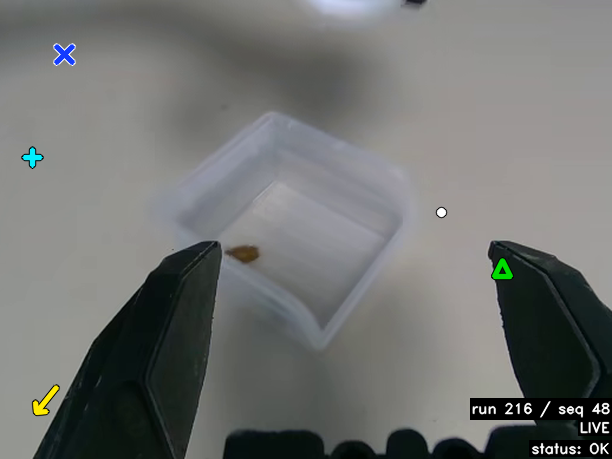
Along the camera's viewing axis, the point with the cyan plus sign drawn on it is 32.5 cm out.
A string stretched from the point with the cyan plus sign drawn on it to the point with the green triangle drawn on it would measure 32.4 cm.
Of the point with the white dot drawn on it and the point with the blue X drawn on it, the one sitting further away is the point with the blue X drawn on it.
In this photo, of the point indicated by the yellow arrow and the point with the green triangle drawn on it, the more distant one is the point indicated by the yellow arrow.
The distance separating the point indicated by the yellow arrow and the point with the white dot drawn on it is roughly 23.8 cm.
